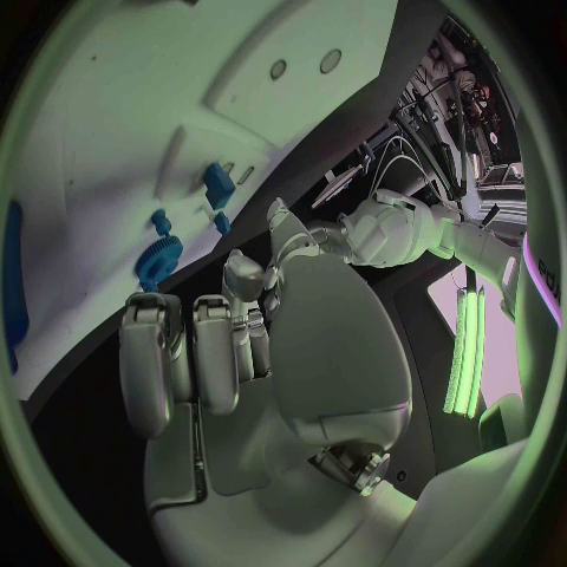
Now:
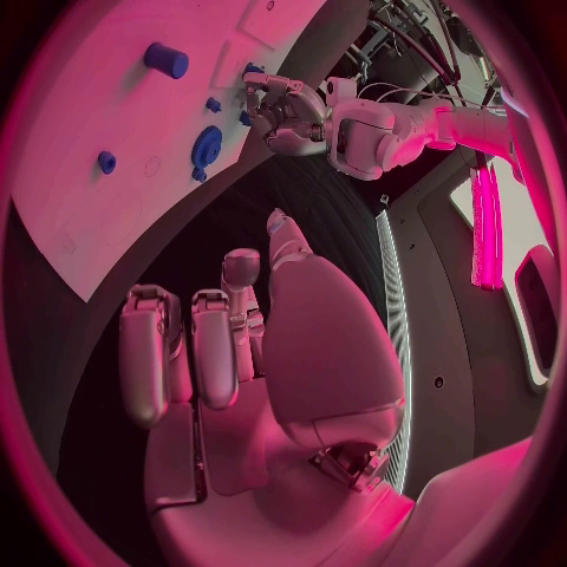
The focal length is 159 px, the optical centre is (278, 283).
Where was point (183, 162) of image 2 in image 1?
[124, 280]
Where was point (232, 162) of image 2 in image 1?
[202, 255]
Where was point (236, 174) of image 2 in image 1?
[209, 259]
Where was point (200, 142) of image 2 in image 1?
[144, 263]
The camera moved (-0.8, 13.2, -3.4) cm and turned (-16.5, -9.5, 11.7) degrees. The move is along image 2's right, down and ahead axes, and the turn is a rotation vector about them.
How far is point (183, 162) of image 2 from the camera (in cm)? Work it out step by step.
Same point in image 1: (124, 280)
Lens distortion: too large to triangulate
Estimated depth ≈ 18.4 cm
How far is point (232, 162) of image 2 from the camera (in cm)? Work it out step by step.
Same point in image 1: (202, 255)
Lens distortion: too large to triangulate
Estimated depth ≈ 33.8 cm
